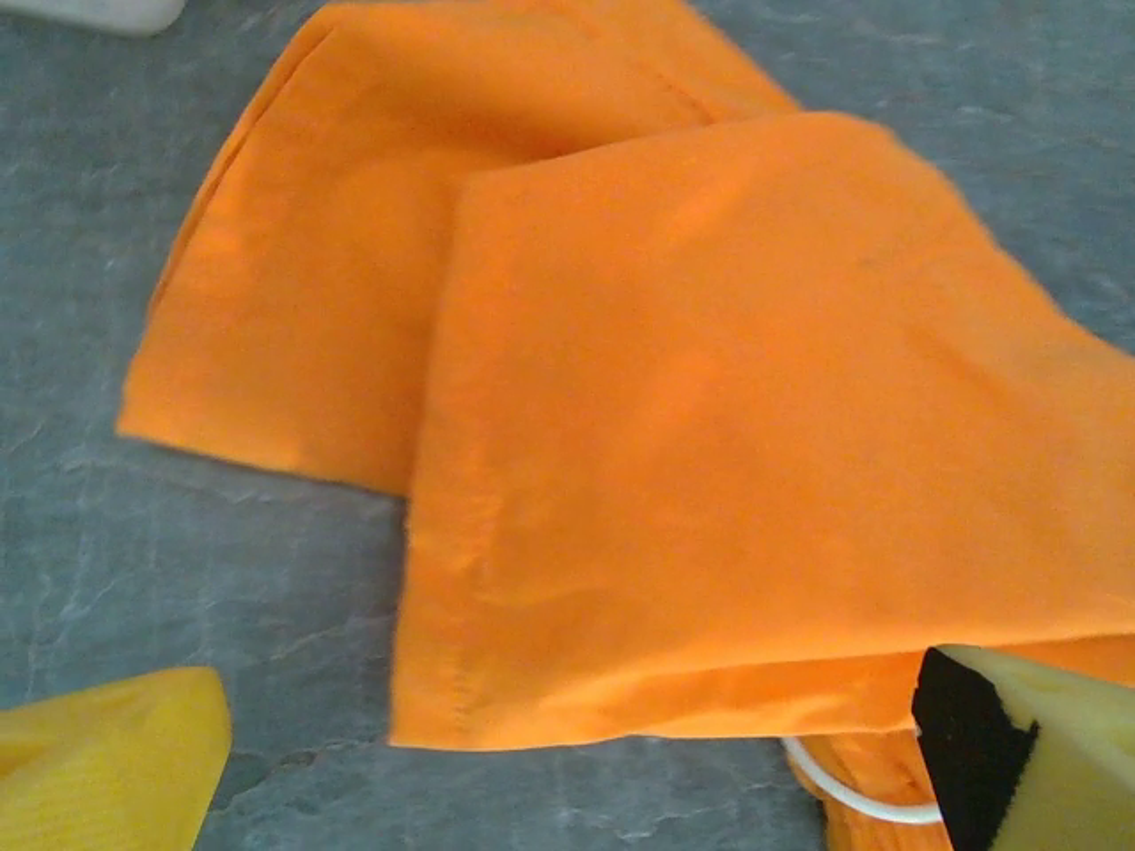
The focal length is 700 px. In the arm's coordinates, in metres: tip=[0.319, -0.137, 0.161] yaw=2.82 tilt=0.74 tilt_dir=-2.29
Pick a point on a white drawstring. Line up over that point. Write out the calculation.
White drawstring: at (908, 816)
Where the gripper would land: (443, 633)
Error right in the picture ≈ 0.158 m
Error up in the picture ≈ -0.064 m
Picture right, in the arm's axes = (cos(yaw), sin(yaw)) = (cos(2.82), sin(2.82)) = (-0.949, 0.316)
Picture up, in the arm's axes = (-sin(yaw), cos(yaw)) = (-0.316, -0.949)
Move = error right · picture right + error up · picture up = 0.158 · (-0.949, 0.316) + (-0.064) · (-0.316, -0.949) = (-0.130, 0.111) m
Target = tip + move = (0.319, -0.137) + (-0.130, 0.111) = (0.189, -0.026) m
Length of the move = √((-0.130)² + 0.111²) = 0.171 m
Already lined up (within 0.02 m)? 0.171 ≥ 0.02, so no
